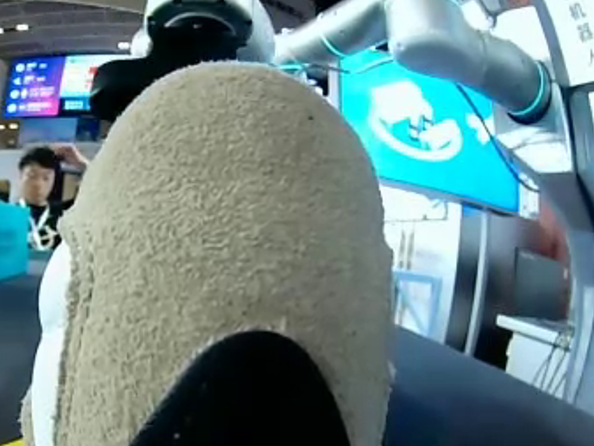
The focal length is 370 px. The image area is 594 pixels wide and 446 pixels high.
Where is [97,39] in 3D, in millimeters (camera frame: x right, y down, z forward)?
(-3581, -3908, 6096)

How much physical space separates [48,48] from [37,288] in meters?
7.744

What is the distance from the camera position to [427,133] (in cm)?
170.0

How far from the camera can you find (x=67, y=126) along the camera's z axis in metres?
5.841

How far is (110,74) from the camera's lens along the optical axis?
0.804 ft

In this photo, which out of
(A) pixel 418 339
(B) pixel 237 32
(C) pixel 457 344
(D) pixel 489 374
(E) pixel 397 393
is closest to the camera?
(E) pixel 397 393

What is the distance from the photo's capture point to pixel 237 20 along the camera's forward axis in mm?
284

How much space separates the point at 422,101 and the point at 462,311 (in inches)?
43.83

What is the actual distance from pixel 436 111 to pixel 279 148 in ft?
6.183

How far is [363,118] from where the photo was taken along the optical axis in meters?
1.670

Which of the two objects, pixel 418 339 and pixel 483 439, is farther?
pixel 418 339

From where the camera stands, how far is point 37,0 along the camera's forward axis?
188.04 inches

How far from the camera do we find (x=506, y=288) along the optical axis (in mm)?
1947

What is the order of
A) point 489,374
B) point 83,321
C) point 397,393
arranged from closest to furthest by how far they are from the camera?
point 83,321, point 397,393, point 489,374

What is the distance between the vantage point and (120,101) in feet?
0.846

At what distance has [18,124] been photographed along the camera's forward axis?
5.282 metres

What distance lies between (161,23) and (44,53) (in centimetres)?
797.1

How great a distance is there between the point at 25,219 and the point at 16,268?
0.354 ft

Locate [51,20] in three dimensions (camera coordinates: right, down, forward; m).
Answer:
(-4.348, -4.402, 5.508)

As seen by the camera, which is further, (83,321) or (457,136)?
(457,136)

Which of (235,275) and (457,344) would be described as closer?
(235,275)

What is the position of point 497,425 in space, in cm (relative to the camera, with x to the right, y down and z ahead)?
(14.9, 12.3, 20.4)

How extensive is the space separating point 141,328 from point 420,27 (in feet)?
1.723
